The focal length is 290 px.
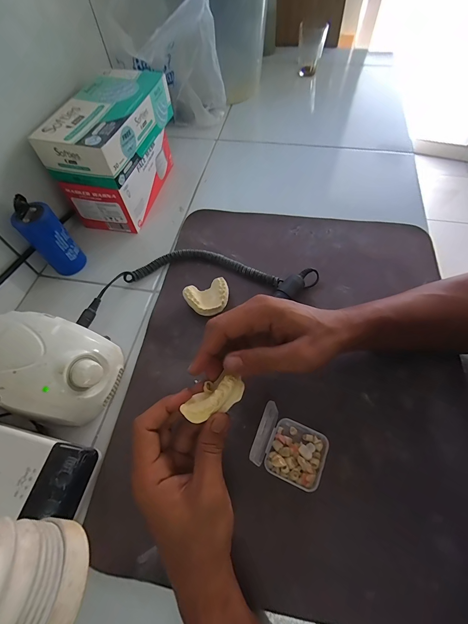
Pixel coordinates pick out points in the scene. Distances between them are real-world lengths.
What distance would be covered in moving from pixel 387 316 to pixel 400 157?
17.92 inches

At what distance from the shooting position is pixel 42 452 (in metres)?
0.258

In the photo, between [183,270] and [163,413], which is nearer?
[163,413]

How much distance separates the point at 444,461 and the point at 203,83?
0.740m

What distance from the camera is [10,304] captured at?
42.0cm

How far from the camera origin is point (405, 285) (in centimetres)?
39.5

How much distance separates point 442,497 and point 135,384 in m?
0.347

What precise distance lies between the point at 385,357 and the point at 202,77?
2.049 ft

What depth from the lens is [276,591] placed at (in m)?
0.249

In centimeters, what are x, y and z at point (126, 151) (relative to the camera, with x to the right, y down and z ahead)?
(-15.2, -22.8, 40.5)

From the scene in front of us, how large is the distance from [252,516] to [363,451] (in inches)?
5.34

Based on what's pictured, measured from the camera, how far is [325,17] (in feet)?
2.485

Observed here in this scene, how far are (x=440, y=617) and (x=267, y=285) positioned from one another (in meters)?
0.364

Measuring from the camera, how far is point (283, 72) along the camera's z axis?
749 millimetres

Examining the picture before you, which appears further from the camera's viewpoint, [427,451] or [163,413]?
[427,451]

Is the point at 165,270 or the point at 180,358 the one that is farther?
the point at 165,270

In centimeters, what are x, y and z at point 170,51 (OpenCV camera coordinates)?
(-12.0, -49.3, 54.0)

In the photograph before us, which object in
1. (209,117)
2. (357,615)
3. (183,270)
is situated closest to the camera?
(357,615)

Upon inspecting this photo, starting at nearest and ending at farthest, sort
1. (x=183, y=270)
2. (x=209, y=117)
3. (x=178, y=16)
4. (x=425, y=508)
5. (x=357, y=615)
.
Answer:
1. (x=357, y=615)
2. (x=425, y=508)
3. (x=183, y=270)
4. (x=178, y=16)
5. (x=209, y=117)

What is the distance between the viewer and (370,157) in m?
0.589

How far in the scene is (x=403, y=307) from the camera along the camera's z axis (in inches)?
11.80

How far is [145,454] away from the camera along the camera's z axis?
232 mm

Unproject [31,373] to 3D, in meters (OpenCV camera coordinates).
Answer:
(-0.203, 0.062, 0.287)
